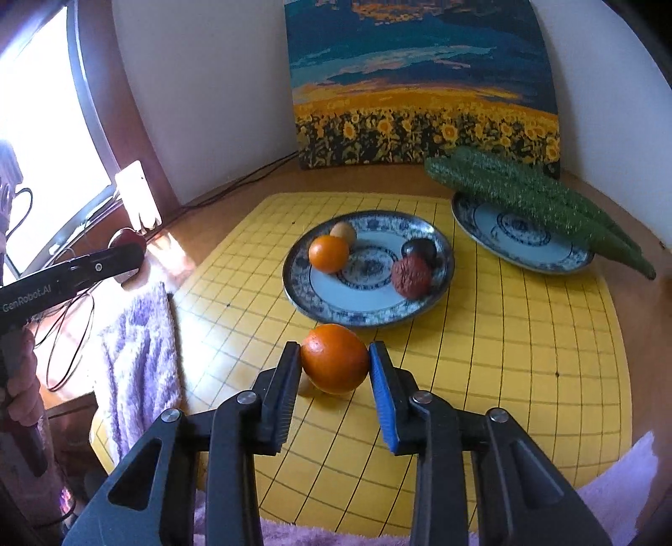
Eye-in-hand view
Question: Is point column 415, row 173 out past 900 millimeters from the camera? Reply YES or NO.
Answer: NO.

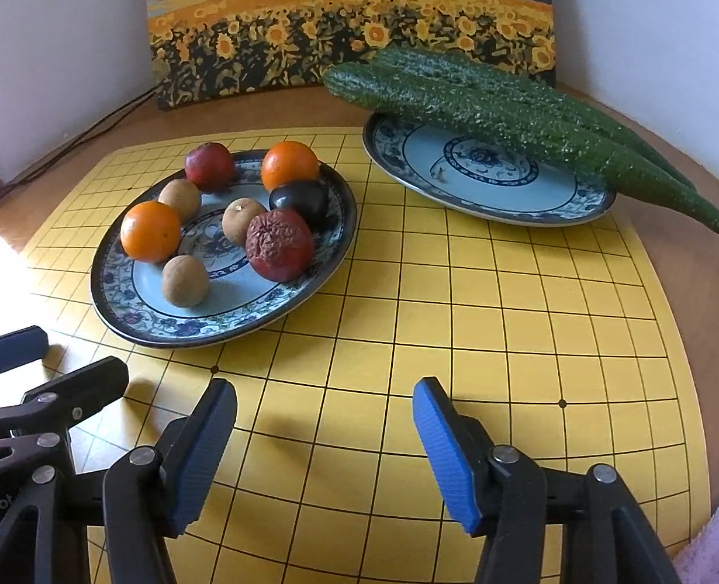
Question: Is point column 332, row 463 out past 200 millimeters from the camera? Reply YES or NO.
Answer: NO.

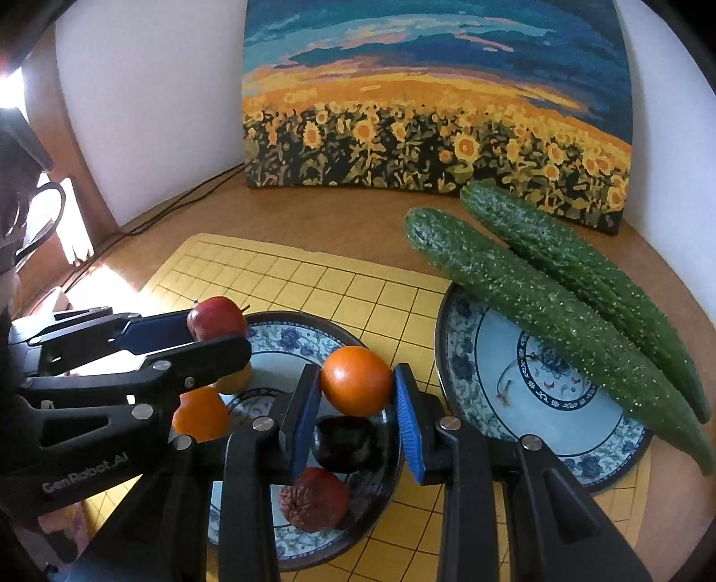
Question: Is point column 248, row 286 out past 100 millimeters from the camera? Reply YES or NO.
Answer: YES.

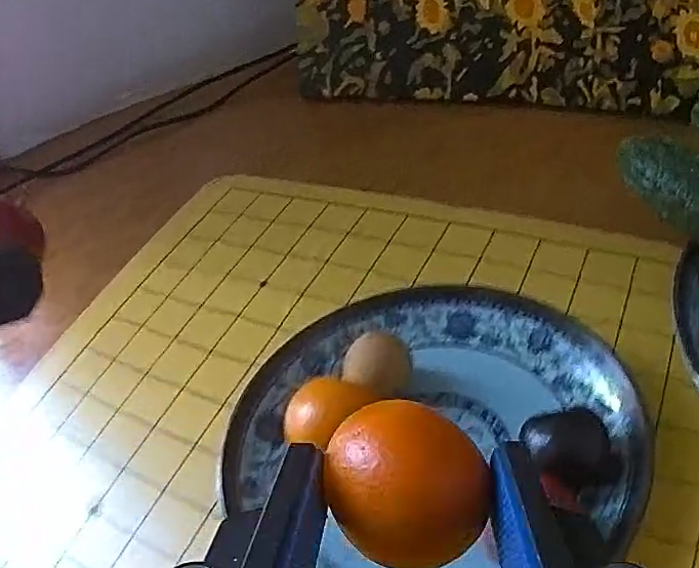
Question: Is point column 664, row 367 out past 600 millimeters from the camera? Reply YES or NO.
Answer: NO.

